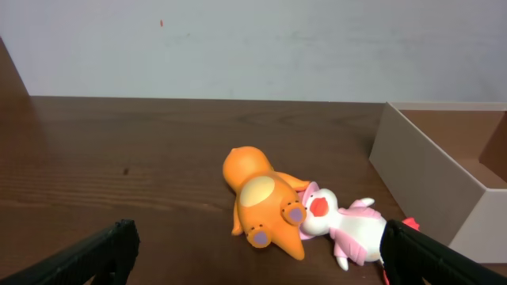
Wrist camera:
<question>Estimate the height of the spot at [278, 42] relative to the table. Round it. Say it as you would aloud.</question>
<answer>thirteen centimetres</answer>
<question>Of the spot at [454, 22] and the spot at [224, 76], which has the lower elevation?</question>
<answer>the spot at [224, 76]</answer>
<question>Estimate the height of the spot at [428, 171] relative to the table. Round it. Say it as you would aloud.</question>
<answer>seven centimetres</answer>
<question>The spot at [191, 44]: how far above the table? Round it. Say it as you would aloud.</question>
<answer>twelve centimetres</answer>
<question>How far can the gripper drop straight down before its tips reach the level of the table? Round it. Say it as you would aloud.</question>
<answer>seventeen centimetres</answer>
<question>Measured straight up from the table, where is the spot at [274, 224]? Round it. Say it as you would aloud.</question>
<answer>five centimetres</answer>
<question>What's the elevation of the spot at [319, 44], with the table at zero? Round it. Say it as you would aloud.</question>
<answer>thirteen centimetres</answer>
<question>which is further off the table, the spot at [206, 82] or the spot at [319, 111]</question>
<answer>the spot at [206, 82]</answer>
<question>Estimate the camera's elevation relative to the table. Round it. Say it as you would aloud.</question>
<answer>twenty-five centimetres</answer>
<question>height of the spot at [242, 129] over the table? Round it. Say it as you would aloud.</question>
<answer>zero centimetres</answer>
